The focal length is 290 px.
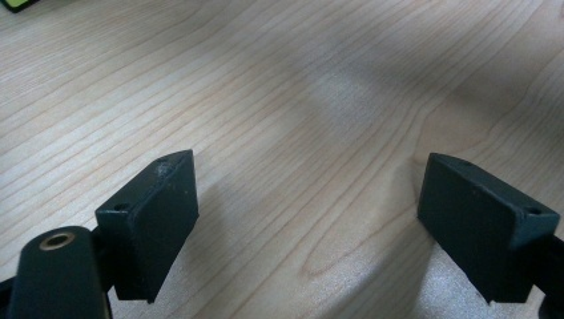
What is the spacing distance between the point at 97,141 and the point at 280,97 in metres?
0.075

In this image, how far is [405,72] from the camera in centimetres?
13.1

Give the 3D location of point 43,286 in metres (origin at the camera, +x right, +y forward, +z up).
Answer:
(-0.041, 0.049, -0.022)

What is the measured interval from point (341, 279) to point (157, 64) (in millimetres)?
119

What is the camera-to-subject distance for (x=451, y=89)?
0.416ft

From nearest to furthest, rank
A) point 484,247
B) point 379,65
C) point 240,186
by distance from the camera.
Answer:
point 484,247, point 240,186, point 379,65

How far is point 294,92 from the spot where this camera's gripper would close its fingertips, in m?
0.039

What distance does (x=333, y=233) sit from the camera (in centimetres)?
9.7

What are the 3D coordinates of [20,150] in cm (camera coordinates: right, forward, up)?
(-10.2, 11.1, 0.4)

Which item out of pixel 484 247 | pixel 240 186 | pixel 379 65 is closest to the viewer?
pixel 484 247

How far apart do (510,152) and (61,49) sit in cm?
20.2

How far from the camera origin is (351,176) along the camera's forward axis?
0.352ft

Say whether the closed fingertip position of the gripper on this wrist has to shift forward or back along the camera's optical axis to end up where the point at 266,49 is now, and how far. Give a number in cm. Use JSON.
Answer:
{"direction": "forward", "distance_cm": 2.3}

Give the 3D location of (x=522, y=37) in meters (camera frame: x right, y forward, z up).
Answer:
(0.119, 0.142, 0.061)

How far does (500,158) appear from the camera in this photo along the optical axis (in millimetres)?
111

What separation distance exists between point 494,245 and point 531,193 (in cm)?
5.8

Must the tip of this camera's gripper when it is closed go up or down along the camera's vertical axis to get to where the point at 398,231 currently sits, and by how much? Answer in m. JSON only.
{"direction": "down", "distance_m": 0.017}

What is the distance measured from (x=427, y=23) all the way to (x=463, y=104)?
52 millimetres

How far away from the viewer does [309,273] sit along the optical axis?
9.2 cm

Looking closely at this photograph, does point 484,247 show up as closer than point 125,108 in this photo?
Yes

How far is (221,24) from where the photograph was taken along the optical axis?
0.145 m

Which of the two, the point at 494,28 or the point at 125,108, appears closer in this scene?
the point at 125,108

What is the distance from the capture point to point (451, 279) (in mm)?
91

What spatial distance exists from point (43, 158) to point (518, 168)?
7.15 inches

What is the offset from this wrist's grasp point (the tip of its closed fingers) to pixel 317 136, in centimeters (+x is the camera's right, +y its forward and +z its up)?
(0.4, 0.2, 1.7)

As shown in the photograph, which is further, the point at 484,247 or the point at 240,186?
the point at 240,186

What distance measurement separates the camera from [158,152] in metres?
0.111
